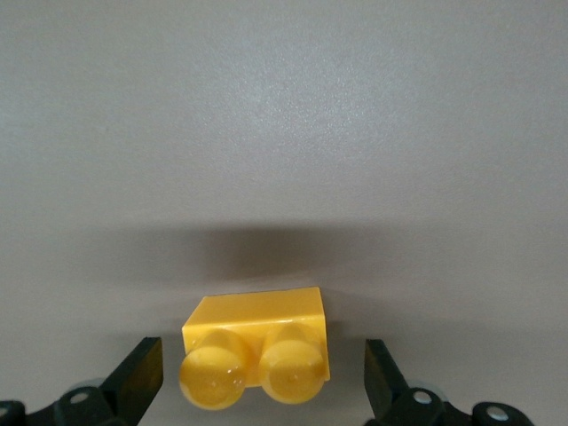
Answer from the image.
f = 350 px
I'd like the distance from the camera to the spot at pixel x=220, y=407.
5.2 inches
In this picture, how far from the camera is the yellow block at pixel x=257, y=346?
5.7 inches
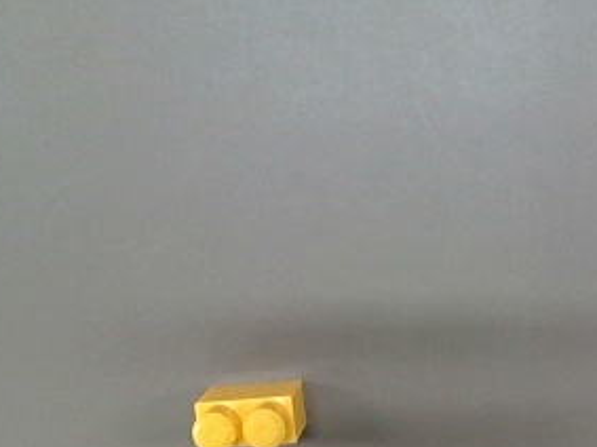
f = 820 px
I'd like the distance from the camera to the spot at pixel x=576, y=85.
19.7 inches
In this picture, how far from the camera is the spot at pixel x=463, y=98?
20.2 inches
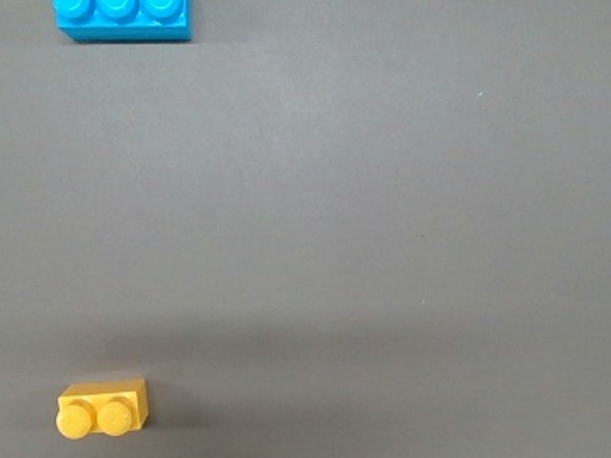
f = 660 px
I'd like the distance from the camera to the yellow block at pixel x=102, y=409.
18.6 inches
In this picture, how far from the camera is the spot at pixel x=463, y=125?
21.1 inches
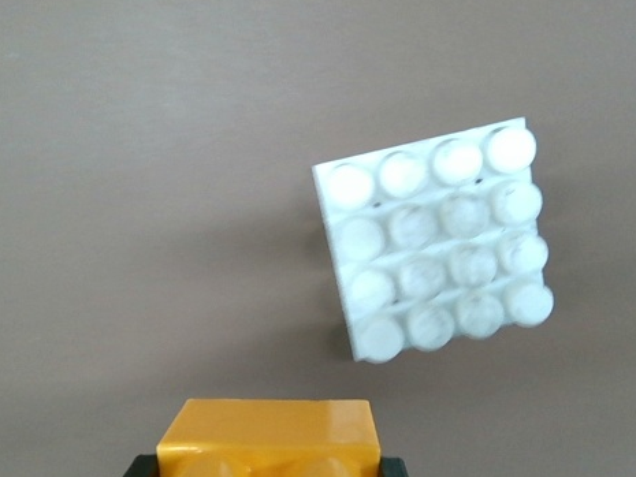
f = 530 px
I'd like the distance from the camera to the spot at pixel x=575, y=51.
12.8 inches
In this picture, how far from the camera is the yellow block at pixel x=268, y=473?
5.5 inches
